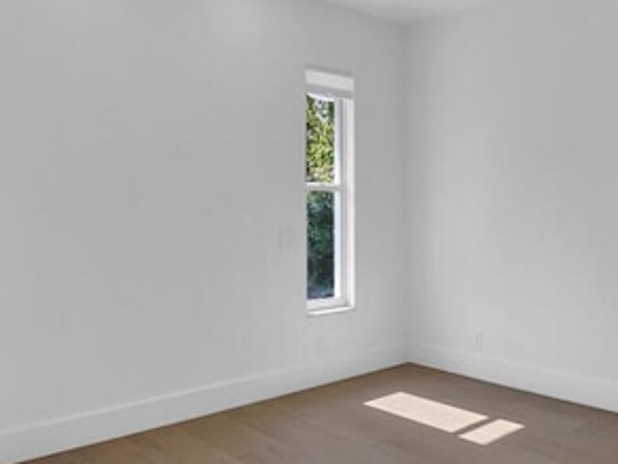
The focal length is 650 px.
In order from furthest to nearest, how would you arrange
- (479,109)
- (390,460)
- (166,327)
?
(479,109), (166,327), (390,460)

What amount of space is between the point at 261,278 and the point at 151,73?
1.54m

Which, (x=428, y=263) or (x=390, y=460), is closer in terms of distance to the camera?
(x=390, y=460)

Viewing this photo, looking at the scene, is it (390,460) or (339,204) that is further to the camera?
(339,204)

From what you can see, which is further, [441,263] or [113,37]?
[441,263]

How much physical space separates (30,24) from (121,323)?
5.65 feet

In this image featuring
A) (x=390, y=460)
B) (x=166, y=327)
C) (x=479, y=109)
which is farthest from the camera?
(x=479, y=109)

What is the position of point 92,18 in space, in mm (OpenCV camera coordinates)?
(-1219, -1221, 3742)

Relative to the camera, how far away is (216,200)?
4301mm

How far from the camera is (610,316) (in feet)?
13.6

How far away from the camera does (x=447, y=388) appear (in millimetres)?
4742

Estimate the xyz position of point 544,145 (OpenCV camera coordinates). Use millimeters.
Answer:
(1693, -623, 4494)

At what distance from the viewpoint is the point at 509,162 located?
472cm

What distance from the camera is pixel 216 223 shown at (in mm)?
4307

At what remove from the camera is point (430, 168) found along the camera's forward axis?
5.31 meters

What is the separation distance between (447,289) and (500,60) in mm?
1844

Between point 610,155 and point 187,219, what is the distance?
2.78 meters

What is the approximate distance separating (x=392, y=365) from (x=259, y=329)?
1.42 meters

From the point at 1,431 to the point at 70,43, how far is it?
209cm

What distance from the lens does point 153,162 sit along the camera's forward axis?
13.1 ft

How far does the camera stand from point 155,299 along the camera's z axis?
4038mm

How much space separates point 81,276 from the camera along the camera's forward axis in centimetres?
375

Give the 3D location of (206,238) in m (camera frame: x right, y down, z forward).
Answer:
(-0.65, 0.03, 4.26)
